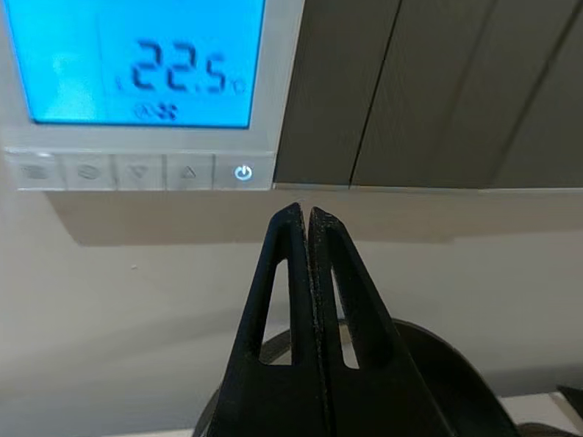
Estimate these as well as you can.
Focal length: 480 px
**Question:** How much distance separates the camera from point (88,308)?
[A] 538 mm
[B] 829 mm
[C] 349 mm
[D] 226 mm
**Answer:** D

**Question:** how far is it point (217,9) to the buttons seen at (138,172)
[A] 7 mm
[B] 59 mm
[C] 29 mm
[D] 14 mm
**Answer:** B

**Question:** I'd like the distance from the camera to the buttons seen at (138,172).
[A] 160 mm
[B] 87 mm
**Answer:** A

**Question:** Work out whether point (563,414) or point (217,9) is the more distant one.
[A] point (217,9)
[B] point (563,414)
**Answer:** B

